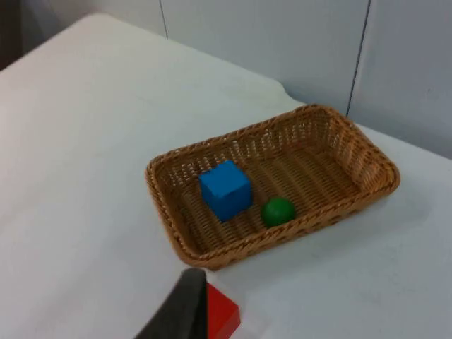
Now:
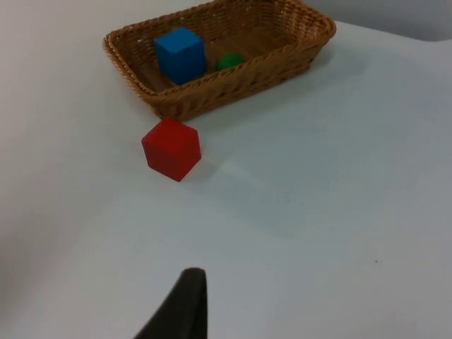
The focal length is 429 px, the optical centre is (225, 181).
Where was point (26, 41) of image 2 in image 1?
[70, 140]
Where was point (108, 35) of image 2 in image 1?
[151, 163]
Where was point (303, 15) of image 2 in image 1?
[361, 150]
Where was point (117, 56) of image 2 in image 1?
[159, 195]
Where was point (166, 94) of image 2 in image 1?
[207, 258]
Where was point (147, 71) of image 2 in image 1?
[190, 198]
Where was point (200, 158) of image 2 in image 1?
[239, 324]
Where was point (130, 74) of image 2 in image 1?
[170, 223]
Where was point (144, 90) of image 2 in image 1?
[184, 249]
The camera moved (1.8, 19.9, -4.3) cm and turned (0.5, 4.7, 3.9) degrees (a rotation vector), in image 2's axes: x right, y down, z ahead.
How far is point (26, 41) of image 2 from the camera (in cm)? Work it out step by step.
Same point in image 1: (70, 140)
Lens distortion: small
Corrected for the turn = (70, 140) rotated by (-0.5, -4.7, -3.9) degrees = (27, 155)
Shift in y = 155 − 41 = 114 px
Pixels from centre = 155 − 181 = -26 px
Depth = (focal length × move down − pixels from centre × move ahead) / shift = (429 × 19.9 − (-26) × (-4.3)) / 114 = (8537.1 − 111.8) / 114 = 8425.3 / 114 = 73.9 cm
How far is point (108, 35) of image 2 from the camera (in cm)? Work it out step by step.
Same point in image 1: (151, 163)
Lens distortion: small
Corrected for the turn = (151, 163) rotated by (-0.5, -4.7, -3.9) degrees = (113, 173)
Shift in y = 173 − 35 = 138 px
Pixels from centre = 173 − 181 = -8 px
Depth = (focal length × move down − pixels from centre × move ahead) / shift = (429 × 19.9 − (-8) × (-4.3)) / 138 = (8537.1 − 34.4) / 138 = 8502.7 / 138 = 61.6 cm
